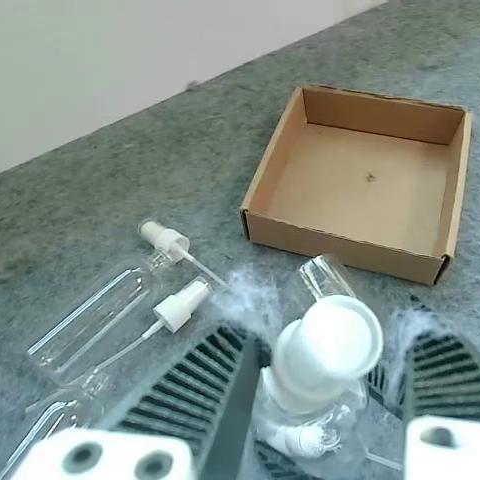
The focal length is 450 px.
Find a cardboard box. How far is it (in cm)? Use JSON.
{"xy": [365, 191], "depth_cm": 38.9}
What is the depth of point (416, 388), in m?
0.094
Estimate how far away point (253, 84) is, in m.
0.485
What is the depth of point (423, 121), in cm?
39.9
